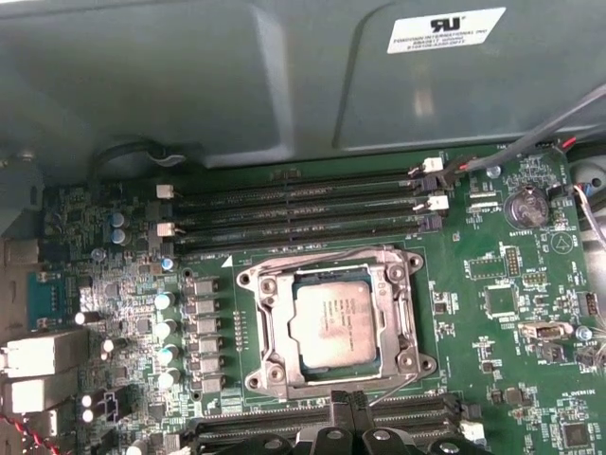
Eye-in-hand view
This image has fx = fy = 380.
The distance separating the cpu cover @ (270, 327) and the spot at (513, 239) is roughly 0.144 meters.
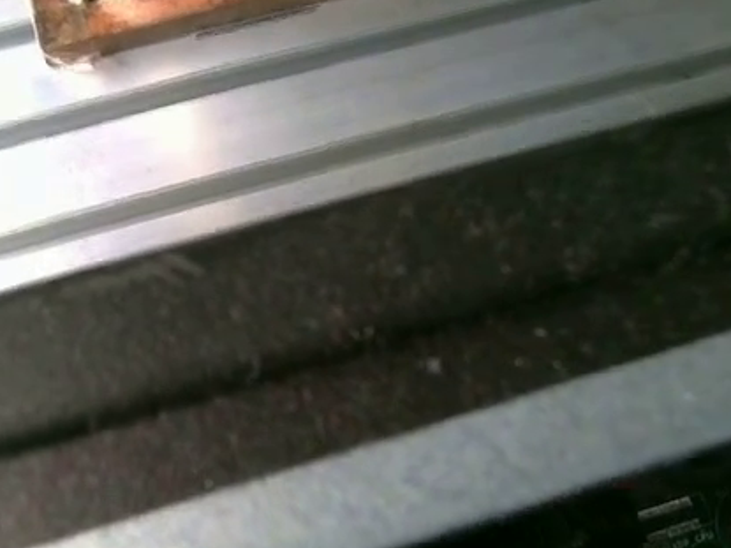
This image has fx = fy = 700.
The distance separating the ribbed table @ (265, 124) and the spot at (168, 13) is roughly 0.051 meters.
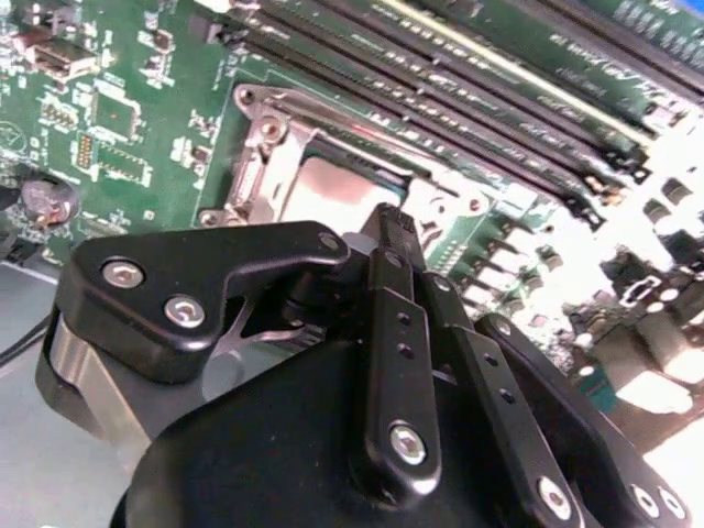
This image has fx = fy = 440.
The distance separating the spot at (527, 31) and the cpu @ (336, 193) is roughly 0.082 meters.
